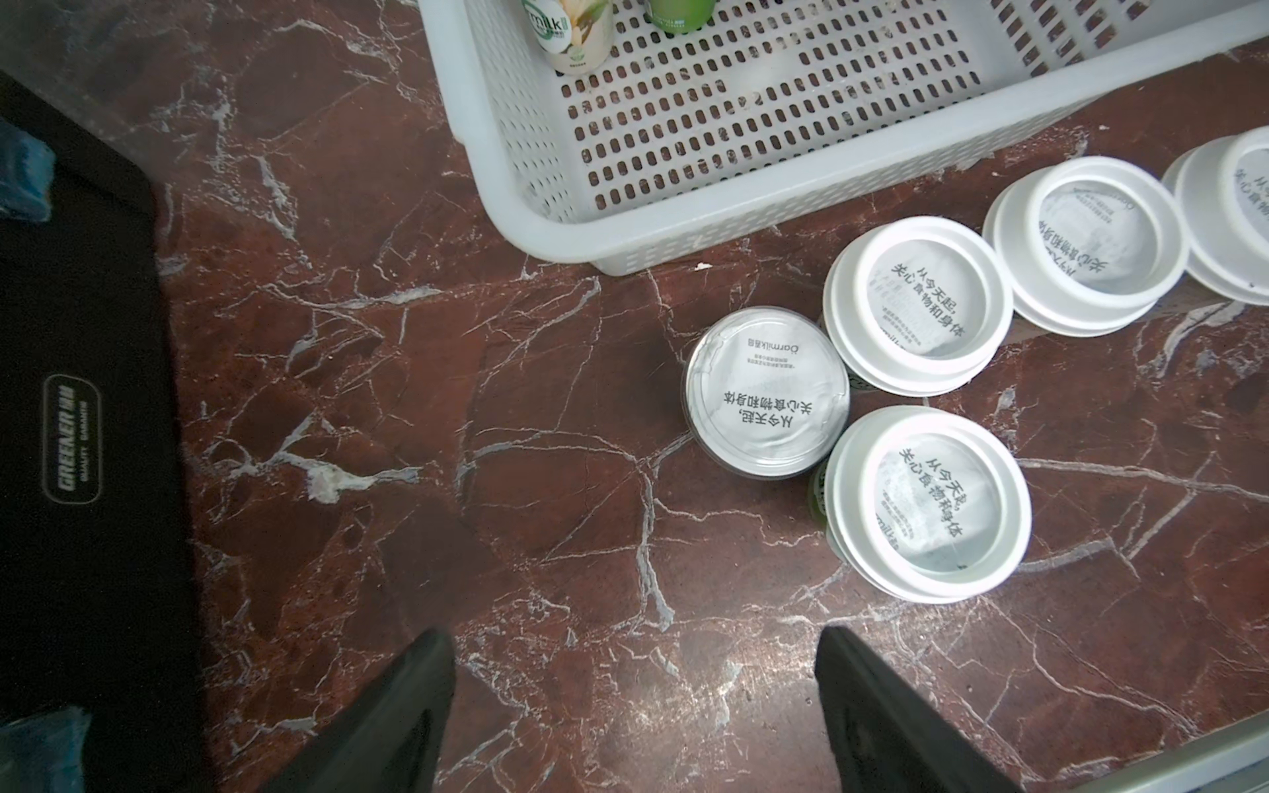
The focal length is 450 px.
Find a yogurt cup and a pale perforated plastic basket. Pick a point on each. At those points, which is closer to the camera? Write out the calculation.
Yogurt cup: pixel (764, 375), depth ≈ 20.1 cm
Pale perforated plastic basket: pixel (729, 127), depth ≈ 28.0 cm
Comparison: 20.1 < 28.0
Closer to the camera: yogurt cup
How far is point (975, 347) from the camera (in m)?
0.177
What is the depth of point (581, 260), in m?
0.163
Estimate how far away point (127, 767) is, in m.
0.195
